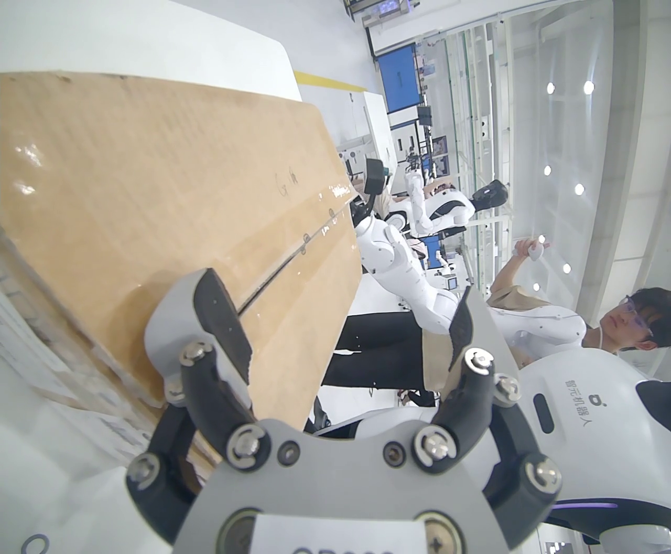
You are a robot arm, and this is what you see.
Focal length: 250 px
[request] what depth is point [298, 280] at
Report lengths in cm. Tell me briefly.
[reply] Close to 20.1 cm.
[request] State how much farther from the camera point [364, 343] is than point [215, 150]. Report lengths in cm. Tell me briefly.
[reply] by 114.0 cm
[request] distance camera point [204, 92]
Report lengths in cm. Answer in a sentence.
[reply] I'd estimate 13.6 cm.
[request] What is the direct line distance between point [298, 280] and point [204, 92]? Report lengths in cm. Tell me briefly.
[reply] 13.3 cm or so.
[request] What's the distance from my viewpoint to point [332, 51]? Report lengths in cm. Answer in a sentence.
[reply] I'd estimate 300.8 cm.
[request] Range to point [601, 232]? Report lengths in cm. Tell me briefly.
[reply] Close to 430.8 cm.
[request] Length of the straight line joining point [215, 150] and point [364, 343]? Report lengths in cm. Tell me briefly.
[reply] Somewhere around 122.5 cm.
[request] depth of point [594, 391]
Report lengths in cm. Tell me briefly.
[reply] Somewhere near 37.3 cm.
